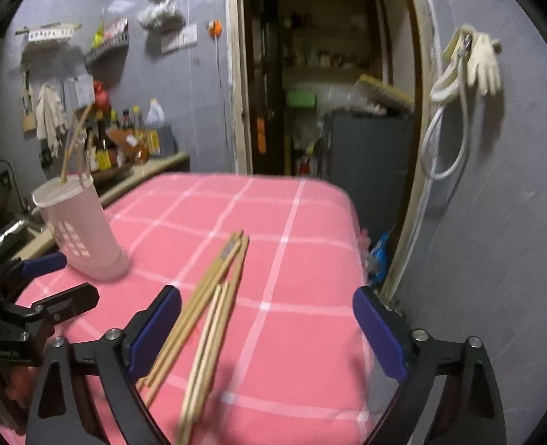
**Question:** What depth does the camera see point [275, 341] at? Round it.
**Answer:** Approximately 17 cm.

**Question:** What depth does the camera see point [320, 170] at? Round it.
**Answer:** Approximately 171 cm.

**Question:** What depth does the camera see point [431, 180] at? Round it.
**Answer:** Approximately 68 cm.

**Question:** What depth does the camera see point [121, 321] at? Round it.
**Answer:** Approximately 18 cm.

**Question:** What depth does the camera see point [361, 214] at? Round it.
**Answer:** Approximately 121 cm.

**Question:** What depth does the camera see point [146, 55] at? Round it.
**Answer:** Approximately 64 cm.

